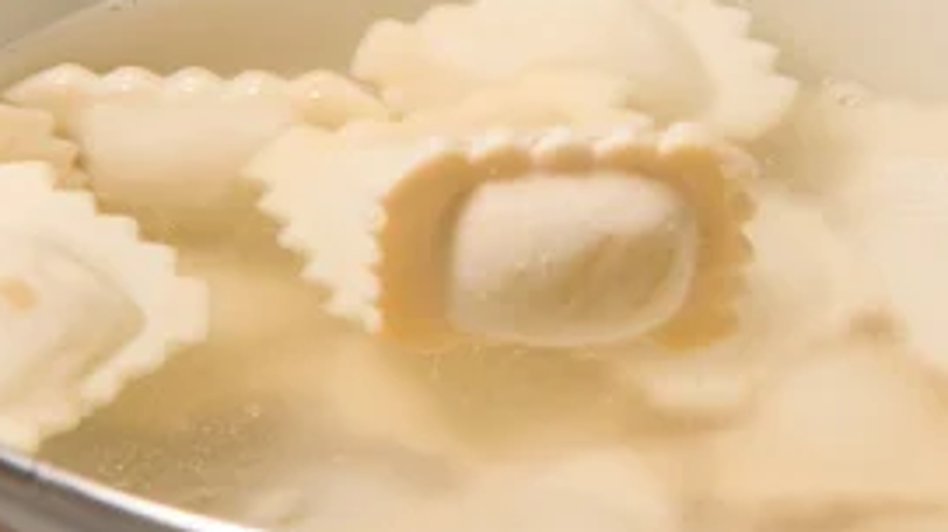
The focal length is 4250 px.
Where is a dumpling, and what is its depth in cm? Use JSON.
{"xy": [515, 232], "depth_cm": 48.5}
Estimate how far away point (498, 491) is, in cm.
47.5
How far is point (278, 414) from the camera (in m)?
0.495
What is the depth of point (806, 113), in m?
0.564
